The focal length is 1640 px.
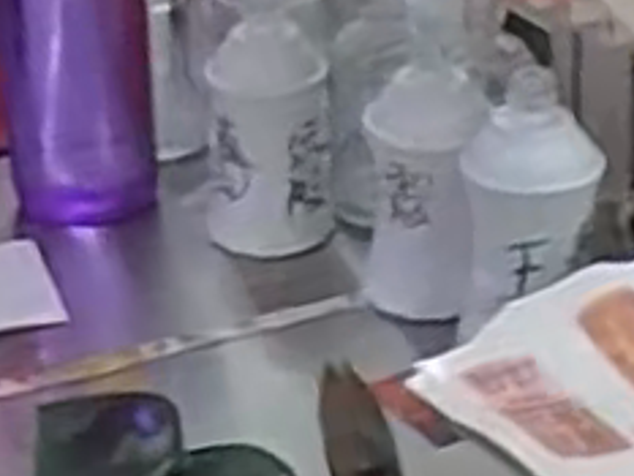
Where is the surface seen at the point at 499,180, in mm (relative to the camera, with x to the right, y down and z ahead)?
(72, -22, 640)

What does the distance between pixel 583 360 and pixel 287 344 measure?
181mm

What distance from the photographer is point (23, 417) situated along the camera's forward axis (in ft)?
2.125

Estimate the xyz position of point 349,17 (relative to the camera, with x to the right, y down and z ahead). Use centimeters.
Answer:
(1.5, -10.3, 76.1)

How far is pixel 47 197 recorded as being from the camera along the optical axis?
80.2 centimetres

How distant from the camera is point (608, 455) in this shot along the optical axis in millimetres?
516

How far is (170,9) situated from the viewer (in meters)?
0.832

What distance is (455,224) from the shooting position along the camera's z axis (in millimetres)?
673

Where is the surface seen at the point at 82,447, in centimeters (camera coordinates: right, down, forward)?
(-8.6, 7.7, 61.8)

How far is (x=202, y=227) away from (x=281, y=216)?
3.9cm

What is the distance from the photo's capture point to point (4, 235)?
768 millimetres

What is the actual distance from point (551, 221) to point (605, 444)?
13.1 centimetres

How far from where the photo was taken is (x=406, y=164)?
670 mm

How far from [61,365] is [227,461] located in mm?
107

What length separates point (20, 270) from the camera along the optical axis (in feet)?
2.376

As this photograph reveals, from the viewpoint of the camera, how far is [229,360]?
2.277 feet

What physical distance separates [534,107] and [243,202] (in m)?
0.166
